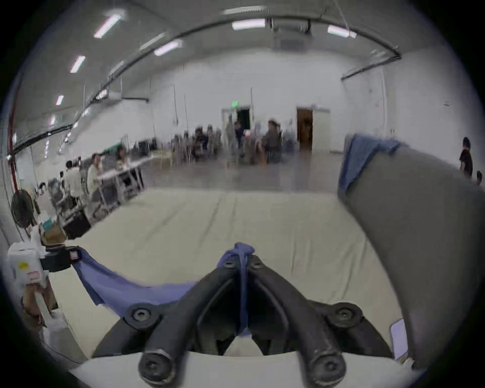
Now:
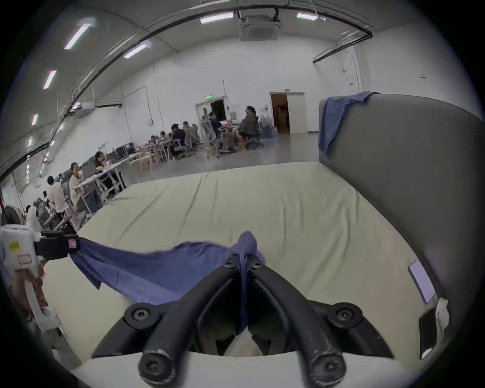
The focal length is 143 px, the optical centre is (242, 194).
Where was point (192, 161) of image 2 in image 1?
[213, 167]
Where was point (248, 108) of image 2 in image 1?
[271, 123]
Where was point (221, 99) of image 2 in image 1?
[247, 109]
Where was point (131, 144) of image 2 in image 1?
[154, 139]
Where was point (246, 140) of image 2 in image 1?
[267, 153]
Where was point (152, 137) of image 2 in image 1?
[176, 136]
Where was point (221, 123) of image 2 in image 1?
[245, 132]
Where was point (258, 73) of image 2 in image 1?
[286, 86]
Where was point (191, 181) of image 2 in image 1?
[210, 200]
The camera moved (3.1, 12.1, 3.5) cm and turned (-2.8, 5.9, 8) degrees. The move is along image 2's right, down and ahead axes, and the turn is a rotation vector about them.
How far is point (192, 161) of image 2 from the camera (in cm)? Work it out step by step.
Match in image 1: (213, 167)
Lens distortion: small
Corrected for the turn = (213, 167) rotated by (2.8, -5.9, -8) degrees = (193, 164)
Shift in y = 164 - 161 = 3 px, too small to triangulate
Depth by eye: about 394.6 cm
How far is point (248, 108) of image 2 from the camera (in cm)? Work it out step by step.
Match in image 1: (271, 123)
Lens distortion: too large to triangulate
Depth by eye: about 381.3 cm
